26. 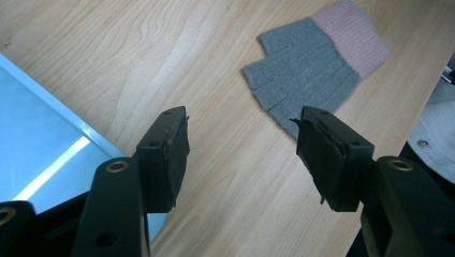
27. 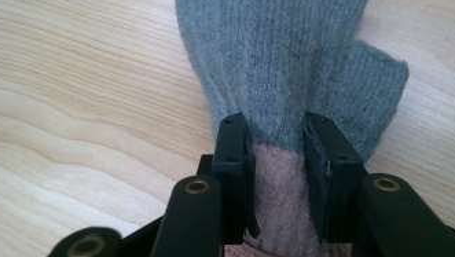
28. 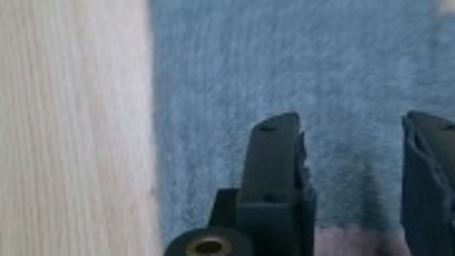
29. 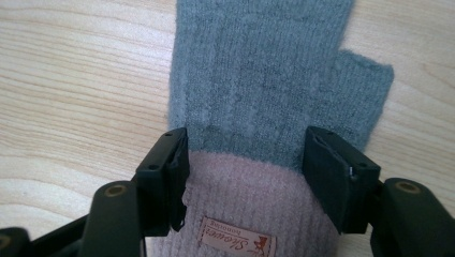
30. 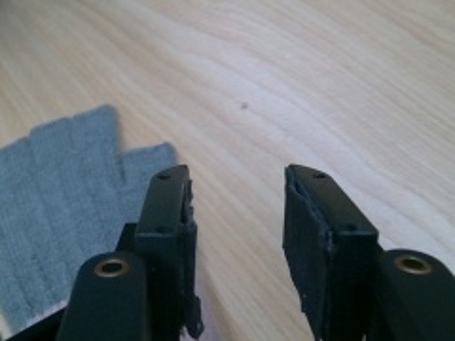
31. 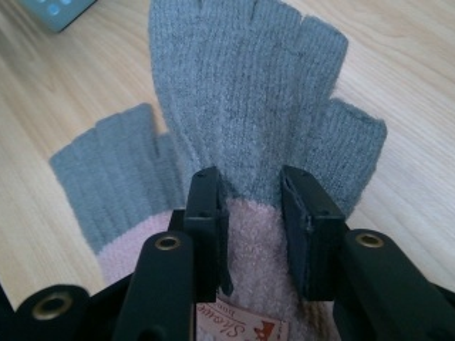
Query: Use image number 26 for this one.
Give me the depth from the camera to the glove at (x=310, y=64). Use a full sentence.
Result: Measured from the camera, the glove at (x=310, y=64) is 24.0 centimetres away.
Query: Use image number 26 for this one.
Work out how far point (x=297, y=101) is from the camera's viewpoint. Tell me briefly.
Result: Point (x=297, y=101) is at a depth of 22.6 centimetres.
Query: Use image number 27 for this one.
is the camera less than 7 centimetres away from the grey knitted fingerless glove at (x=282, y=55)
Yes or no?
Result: No
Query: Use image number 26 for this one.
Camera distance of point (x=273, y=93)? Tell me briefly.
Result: The photo places point (x=273, y=93) at a depth of 22.5 centimetres.
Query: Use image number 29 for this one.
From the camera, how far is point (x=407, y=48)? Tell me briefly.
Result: Looking through the camera, point (x=407, y=48) is about 11.6 centimetres away.
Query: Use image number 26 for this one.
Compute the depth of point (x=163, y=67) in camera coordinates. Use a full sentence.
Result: From where the picture was taken, point (x=163, y=67) is about 22.0 centimetres away.
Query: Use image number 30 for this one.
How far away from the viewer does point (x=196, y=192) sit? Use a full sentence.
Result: As far as I can tell, point (x=196, y=192) is 20.5 centimetres from the camera.
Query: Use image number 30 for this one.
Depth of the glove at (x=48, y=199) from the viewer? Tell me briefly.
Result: The glove at (x=48, y=199) sits 20.4 centimetres from the camera.
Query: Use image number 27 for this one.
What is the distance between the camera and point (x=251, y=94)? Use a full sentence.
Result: As far as I can tell, point (x=251, y=94) is 10.3 centimetres from the camera.
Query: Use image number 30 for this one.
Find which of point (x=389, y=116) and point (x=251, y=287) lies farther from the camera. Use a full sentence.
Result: Between point (x=389, y=116) and point (x=251, y=287), the greater distance from the camera belongs to point (x=389, y=116).
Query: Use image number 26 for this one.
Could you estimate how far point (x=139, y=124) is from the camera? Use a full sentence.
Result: The estimated depth of point (x=139, y=124) from the camera is 20.4 centimetres.
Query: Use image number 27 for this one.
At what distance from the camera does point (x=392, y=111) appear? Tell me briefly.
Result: The scene depth at point (x=392, y=111) is 12.5 centimetres.
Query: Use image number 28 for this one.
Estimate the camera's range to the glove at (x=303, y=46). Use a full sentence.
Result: The distance between the lens and the glove at (x=303, y=46) is 14.5 centimetres.
